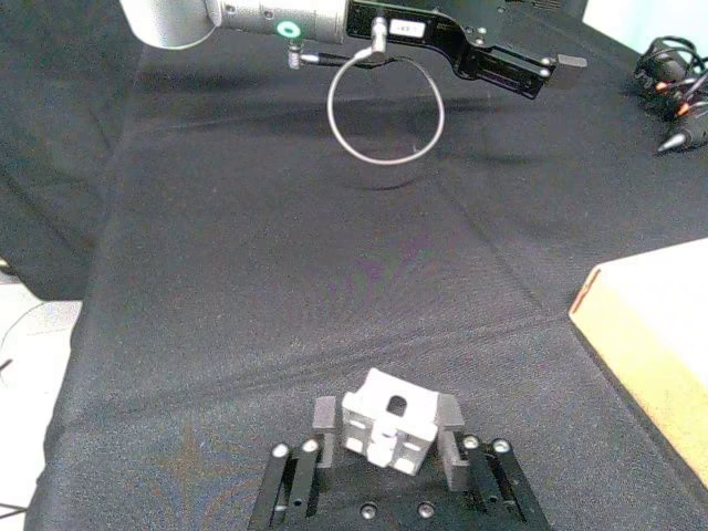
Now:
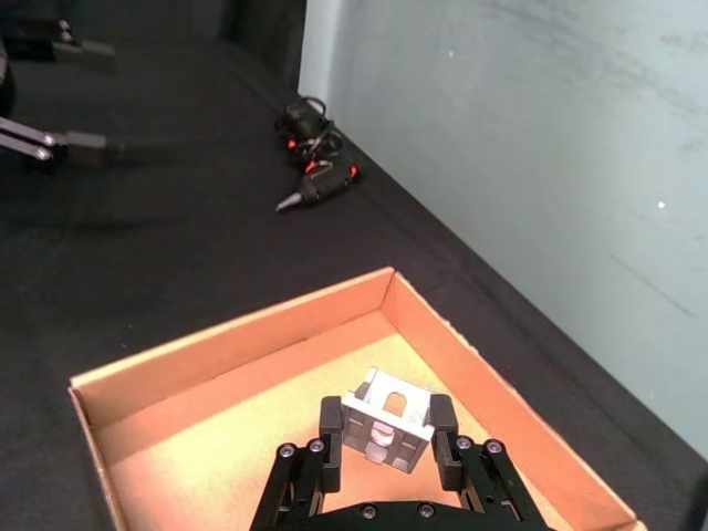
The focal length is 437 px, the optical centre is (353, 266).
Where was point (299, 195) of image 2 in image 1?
[682, 136]
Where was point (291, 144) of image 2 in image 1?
[661, 85]
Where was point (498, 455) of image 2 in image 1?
on the gripper
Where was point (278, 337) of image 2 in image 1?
out of view
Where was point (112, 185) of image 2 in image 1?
[494, 126]
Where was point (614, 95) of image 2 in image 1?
out of view
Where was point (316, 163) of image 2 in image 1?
[692, 105]
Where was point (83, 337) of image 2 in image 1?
[533, 247]
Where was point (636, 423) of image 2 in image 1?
out of view
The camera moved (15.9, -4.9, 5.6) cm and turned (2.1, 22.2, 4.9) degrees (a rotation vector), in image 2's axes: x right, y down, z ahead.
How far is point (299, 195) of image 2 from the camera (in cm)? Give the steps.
Match in image 1: (682, 136)
Lens distortion: small
With the camera's turn undone = (682, 136) rotated by (-2.1, -22.2, -4.9) degrees = (458, 158)
Parallax in x = 458 - 299 = 159 px
Pixels from centre = 458 - 353 = 105 px
Depth = (focal length * move right - pixels from centre * move ahead) / parallax = (437 * 15.9 - 105 * 5.6) / 159 = (6948.3 - 588) / 159 = 6360.3 / 159 = 40.0 cm
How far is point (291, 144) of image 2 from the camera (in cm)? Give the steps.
Match in image 1: (661, 85)
Lens distortion: small
With the camera's turn undone = (661, 85) rotated by (-2.1, -22.2, -4.9) degrees = (439, 115)
Parallax in x = 439 - 291 = 148 px
Pixels from centre = 439 - 353 = 86 px
Depth = (focal length * move right - pixels from centre * move ahead) / parallax = (437 * 15.9 - 86 * 5.6) / 148 = (6948.3 - 481.6) / 148 = 6466.7 / 148 = 43.7 cm
